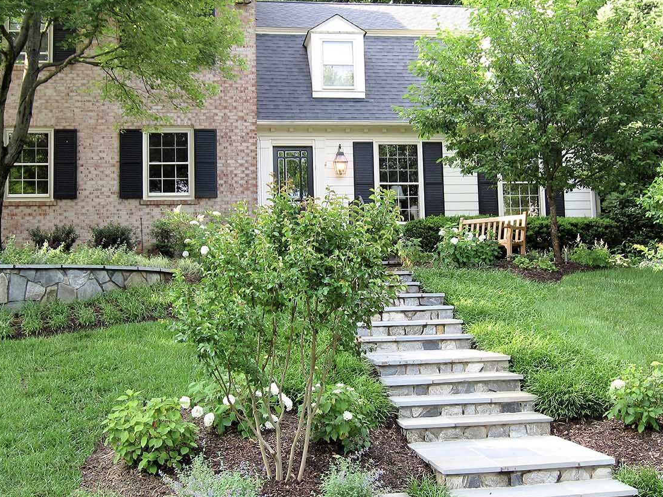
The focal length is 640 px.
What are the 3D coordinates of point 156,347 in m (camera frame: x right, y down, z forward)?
(-1.76, 0.99, 6.44)

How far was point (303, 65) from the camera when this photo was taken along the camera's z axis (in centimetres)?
1409

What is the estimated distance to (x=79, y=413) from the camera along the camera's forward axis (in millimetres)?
5019

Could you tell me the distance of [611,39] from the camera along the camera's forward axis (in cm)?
982

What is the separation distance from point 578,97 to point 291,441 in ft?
23.5

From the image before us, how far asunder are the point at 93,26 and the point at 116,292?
13.0 feet

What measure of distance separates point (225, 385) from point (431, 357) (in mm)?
2527

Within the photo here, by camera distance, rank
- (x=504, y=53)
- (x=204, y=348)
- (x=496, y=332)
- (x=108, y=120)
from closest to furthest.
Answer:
1. (x=204, y=348)
2. (x=496, y=332)
3. (x=504, y=53)
4. (x=108, y=120)

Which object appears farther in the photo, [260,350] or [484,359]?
[484,359]

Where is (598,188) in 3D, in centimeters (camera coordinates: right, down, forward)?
(437, -98, 1064)

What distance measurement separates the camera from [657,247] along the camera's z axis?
5.02 metres

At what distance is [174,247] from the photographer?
12114 millimetres

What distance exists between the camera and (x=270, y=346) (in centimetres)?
430

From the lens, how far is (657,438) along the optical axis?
5027 millimetres

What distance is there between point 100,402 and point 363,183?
29.6 feet

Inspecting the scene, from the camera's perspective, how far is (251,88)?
13304 millimetres

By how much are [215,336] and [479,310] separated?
448cm

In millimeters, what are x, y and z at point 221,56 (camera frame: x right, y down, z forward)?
(-1788, -3125, 10410)

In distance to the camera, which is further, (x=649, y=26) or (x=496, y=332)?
(x=649, y=26)

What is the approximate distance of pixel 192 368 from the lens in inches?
227

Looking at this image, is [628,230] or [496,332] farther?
[628,230]

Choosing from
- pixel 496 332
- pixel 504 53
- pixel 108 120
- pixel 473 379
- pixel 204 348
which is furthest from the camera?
pixel 108 120

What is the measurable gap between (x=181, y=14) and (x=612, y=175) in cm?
715
